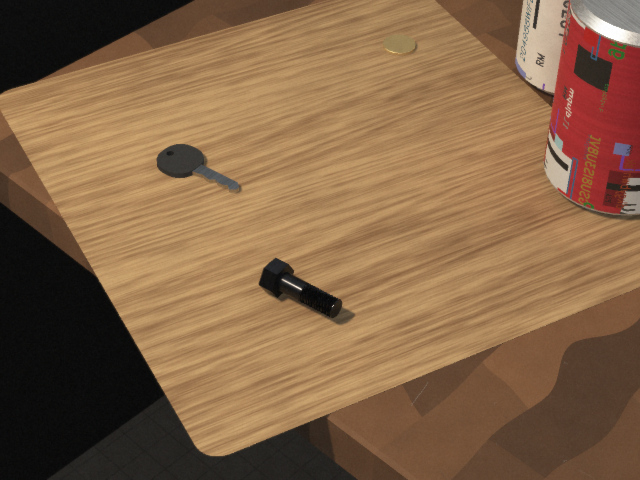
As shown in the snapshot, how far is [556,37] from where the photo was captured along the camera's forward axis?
28.22 inches

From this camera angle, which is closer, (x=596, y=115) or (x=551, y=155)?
(x=596, y=115)

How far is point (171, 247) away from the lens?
2.139 ft

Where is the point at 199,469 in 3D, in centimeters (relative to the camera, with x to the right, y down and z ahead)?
(-14.1, 26.9, 153.6)

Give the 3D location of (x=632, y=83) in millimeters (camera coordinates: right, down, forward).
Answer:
(146, -73, 613)

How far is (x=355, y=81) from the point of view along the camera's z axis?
757 mm

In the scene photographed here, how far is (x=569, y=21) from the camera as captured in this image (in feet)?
2.06

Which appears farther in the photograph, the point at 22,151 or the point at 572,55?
the point at 22,151

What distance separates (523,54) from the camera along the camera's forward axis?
0.74 metres

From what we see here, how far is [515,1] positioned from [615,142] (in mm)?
212

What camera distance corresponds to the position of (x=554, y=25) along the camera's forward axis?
0.71 m

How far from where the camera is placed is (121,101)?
2.431 feet

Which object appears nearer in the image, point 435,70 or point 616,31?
point 616,31

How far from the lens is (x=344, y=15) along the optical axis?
2.651 feet

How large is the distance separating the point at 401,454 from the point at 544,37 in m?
0.28

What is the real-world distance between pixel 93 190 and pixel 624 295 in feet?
0.90

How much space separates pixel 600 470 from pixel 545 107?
0.26 meters
